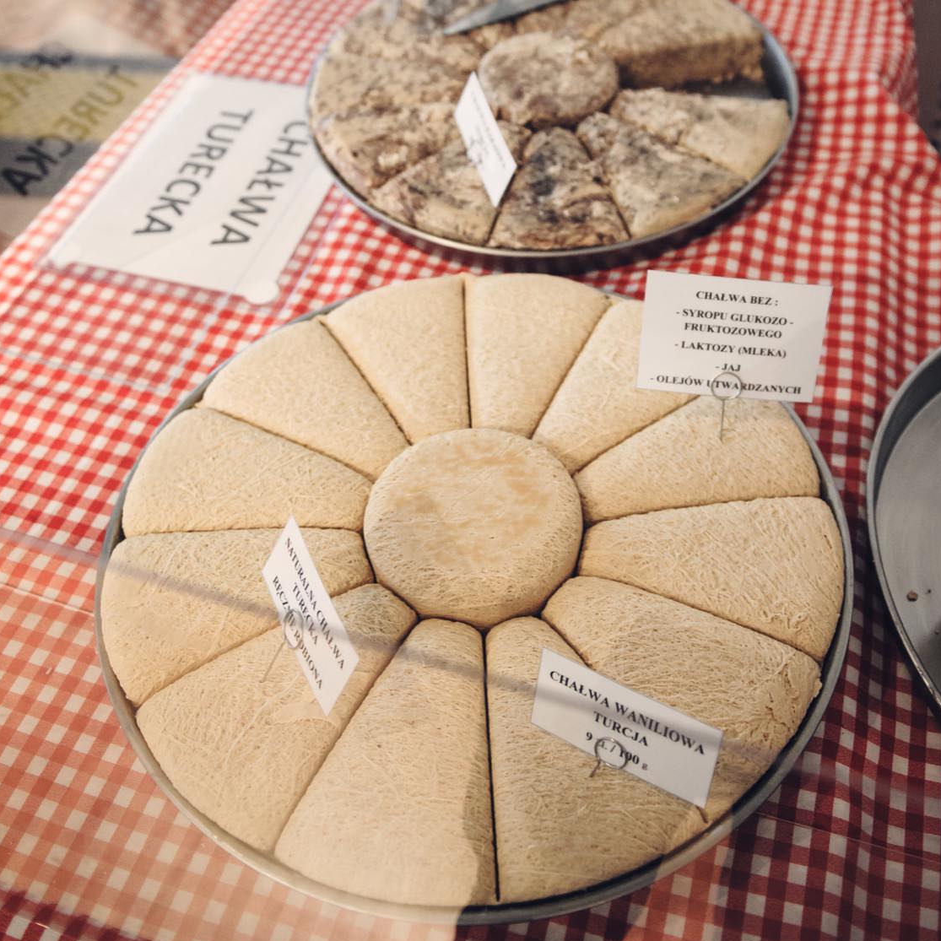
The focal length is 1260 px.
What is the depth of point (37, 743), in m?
0.762
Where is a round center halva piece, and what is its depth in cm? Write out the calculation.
Position in the image: (473, 526)
Opposite edges: (365, 532), (582, 520)
Apparent size = sqrt((582 - 365)^2 + (532 - 520)^2) = 217 px
Real size ≈ 14.0 cm
Depth = focal length * real size / apparent size = 1260 * 14.0 / 217 = 81.3 cm
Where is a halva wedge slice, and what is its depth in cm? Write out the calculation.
Position in the image: (405, 783)
Opposite edges: (373, 897), (454, 624)
Apparent size = sqrt((454 - 373)^2 + (897 - 624)^2) = 285 px
Real size ≈ 16.2 cm
Depth = focal length * real size / apparent size = 1260 * 16.2 / 285 = 71.6 cm
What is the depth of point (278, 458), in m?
0.873
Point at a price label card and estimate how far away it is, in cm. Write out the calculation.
Position in the image: (208, 192)
Opposite edges: (59, 267), (308, 127)
Apparent size = sqrt((308 - 59)^2 + (267 - 127)^2) = 286 px
Real size ≈ 26.9 cm
Depth = focal length * real size / apparent size = 1260 * 26.9 / 286 = 118.5 cm
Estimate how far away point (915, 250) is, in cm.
116.2
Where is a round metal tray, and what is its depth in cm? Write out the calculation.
Position in the image: (516, 906)
Opposite edges: (140, 758), (813, 732)
Apparent size = sqrt((813 - 140)^2 + (758 - 732)^2) = 674 px
Real size ≈ 37.3 cm
Depth = focal length * real size / apparent size = 1260 * 37.3 / 674 = 69.7 cm
